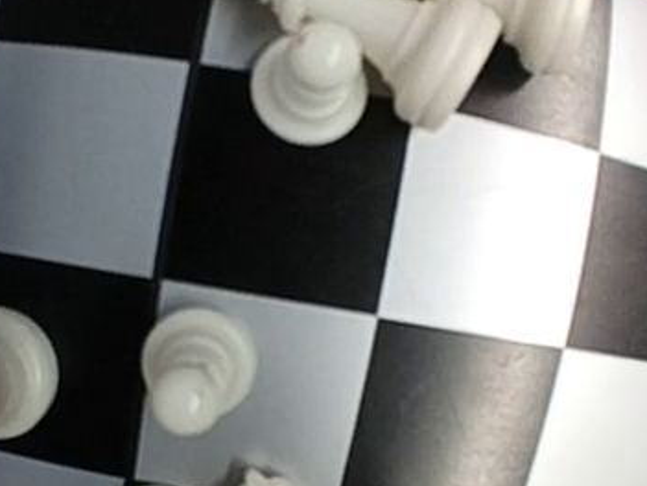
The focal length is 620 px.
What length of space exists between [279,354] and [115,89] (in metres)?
0.04

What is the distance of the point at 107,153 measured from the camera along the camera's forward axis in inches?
3.33

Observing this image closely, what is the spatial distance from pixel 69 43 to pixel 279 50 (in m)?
0.03

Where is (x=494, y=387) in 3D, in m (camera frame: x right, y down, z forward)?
(0.027, 0.022, 0.093)

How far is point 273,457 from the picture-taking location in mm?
89

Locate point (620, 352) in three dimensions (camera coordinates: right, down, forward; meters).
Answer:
(0.050, 0.017, 0.095)

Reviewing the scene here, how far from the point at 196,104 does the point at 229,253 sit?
0.02m

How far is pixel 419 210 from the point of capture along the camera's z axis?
9.0cm

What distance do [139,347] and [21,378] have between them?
0.059ft

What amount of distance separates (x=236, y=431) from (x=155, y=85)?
52mm

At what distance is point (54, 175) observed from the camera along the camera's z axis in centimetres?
8.4

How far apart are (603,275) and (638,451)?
1.30 inches

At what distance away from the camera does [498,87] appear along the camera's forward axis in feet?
0.30

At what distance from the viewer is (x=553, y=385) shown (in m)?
0.09

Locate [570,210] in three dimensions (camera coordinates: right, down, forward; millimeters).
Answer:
(39, -5, 93)

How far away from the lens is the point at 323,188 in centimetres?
8.8

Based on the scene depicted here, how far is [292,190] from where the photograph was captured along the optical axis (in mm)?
88

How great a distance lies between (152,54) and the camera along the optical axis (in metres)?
0.09
